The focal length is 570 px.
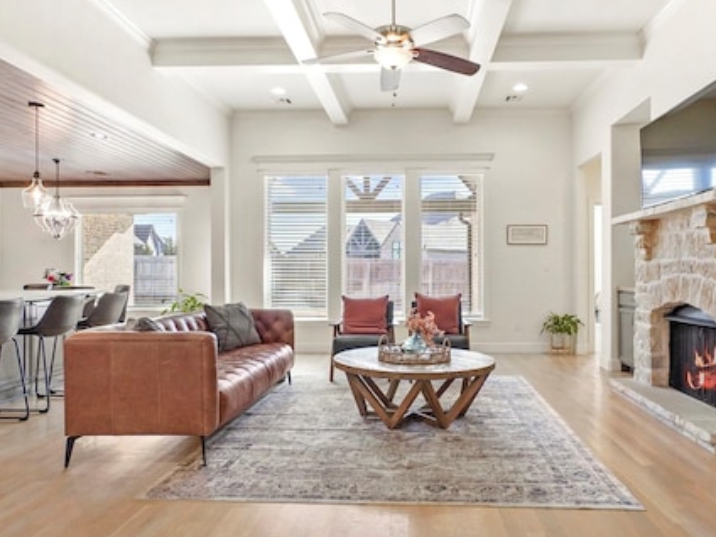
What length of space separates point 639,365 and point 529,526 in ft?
10.2

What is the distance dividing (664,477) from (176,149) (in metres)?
5.76

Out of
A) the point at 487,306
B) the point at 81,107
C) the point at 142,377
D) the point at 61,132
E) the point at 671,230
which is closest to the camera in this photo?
the point at 142,377

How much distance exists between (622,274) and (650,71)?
6.99 ft

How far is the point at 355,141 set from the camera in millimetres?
7603

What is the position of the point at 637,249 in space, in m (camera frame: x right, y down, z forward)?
(2.51, -0.17, 4.92)

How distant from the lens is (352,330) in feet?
20.3

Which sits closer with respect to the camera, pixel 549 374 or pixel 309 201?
pixel 549 374

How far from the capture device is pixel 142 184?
9.23 metres

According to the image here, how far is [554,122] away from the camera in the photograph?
24.0ft

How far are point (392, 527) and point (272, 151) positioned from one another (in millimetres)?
6016

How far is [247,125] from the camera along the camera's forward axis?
7744 millimetres

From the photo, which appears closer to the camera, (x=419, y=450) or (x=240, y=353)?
(x=419, y=450)

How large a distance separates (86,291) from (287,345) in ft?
8.10

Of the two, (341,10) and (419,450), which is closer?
(419,450)

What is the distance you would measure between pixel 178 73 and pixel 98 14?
1.09 metres

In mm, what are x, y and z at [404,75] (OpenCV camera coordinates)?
(505, -2059, 6038)

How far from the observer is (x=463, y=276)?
750 cm

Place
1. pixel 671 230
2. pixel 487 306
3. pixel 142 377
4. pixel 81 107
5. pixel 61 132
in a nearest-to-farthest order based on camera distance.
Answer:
pixel 142 377
pixel 671 230
pixel 81 107
pixel 61 132
pixel 487 306

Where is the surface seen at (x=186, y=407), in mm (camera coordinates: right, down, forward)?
(-974, 800, 3360)

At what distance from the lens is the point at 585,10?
4.55 m

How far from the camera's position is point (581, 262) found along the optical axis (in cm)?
714

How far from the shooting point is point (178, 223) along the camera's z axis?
9.06 metres
